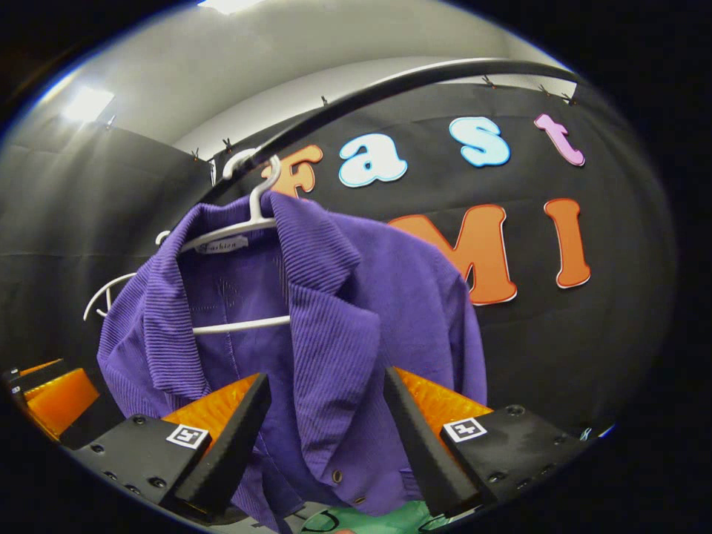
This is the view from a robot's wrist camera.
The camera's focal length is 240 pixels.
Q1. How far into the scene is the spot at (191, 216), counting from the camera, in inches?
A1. Somewhere near 7.2 in.

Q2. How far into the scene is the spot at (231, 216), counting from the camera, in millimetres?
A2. I'd say 210 mm.

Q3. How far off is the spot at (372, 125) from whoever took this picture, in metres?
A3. Around 0.734 m.

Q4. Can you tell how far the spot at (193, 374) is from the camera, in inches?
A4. Looks like 5.9 in.

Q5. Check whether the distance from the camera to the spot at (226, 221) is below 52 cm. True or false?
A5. true

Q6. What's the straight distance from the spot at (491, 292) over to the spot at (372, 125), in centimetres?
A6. approx 74.9 cm

